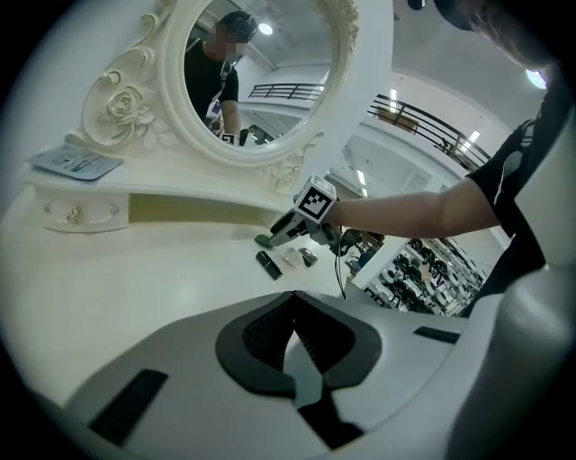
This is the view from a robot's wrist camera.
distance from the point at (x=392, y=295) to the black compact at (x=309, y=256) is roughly two hundred eighty-three centimetres
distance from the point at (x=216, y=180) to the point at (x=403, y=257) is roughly three hundred six centimetres
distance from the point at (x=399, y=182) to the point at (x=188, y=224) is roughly four hundred twelve centimetres
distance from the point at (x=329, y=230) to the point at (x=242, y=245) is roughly twenty-two centimetres
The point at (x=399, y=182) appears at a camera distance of two hundred eighty-two centimetres.
